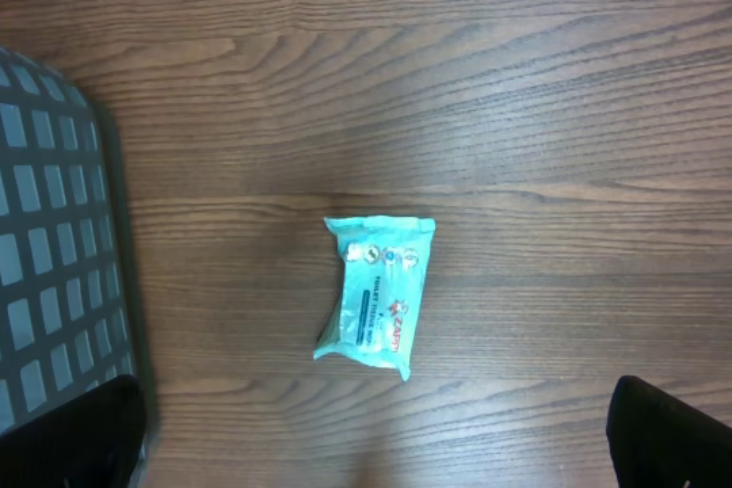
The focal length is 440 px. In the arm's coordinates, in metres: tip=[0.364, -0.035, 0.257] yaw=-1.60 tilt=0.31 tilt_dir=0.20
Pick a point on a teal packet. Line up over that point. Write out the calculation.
Teal packet: pixel (384, 243)
Spot straight below the gripper: (392, 238)
Error right in the picture ~ -0.006 m
Error up in the picture ~ -0.004 m
Picture right, in the arm's axes = (cos(yaw), sin(yaw)) = (cos(-1.60), sin(-1.60)) = (-0.029, -1.000)
Picture up, in the arm's axes = (-sin(yaw), cos(yaw)) = (1.000, -0.029)
Move = error right * picture right + error up * picture up = -0.006 * (-0.029, -1.000) + (-0.004) * (1.000, -0.029) = (-0.004, 0.006) m
Target = tip + move = (0.364, -0.035) + (-0.004, 0.006) = (0.360, -0.029) m
Length of the move = sqrt((-0.004)**2 + 0.006**2) = 0.007 m
Lined up before the move (within 0.02 m)? 0.007 < 0.02, so yes
